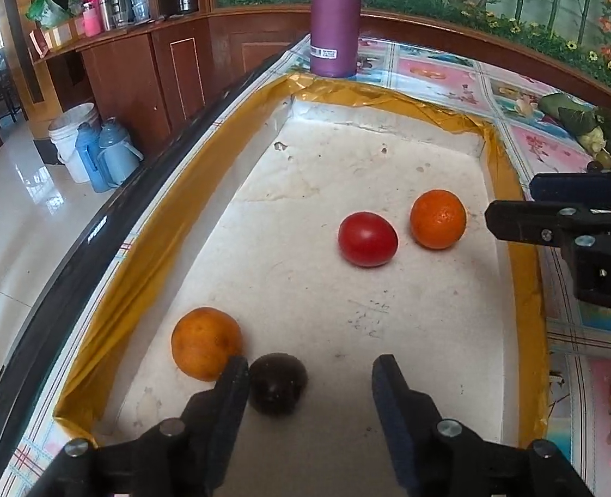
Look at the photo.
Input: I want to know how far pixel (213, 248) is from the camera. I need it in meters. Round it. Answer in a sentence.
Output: Pixel (213, 248) appears at a camera distance of 0.19m.
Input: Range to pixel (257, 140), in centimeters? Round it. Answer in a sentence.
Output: Measured from the camera, pixel (257, 140) is 24cm away.
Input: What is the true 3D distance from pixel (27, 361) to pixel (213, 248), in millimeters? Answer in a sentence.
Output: Pixel (27, 361) and pixel (213, 248) sit about 139mm from each other.
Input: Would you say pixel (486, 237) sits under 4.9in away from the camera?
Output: No
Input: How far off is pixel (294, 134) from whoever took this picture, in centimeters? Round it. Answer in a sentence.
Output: In this image, the depth of pixel (294, 134) is roughly 27cm.
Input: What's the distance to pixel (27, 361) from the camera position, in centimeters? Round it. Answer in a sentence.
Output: In camera coordinates, pixel (27, 361) has a depth of 14cm.
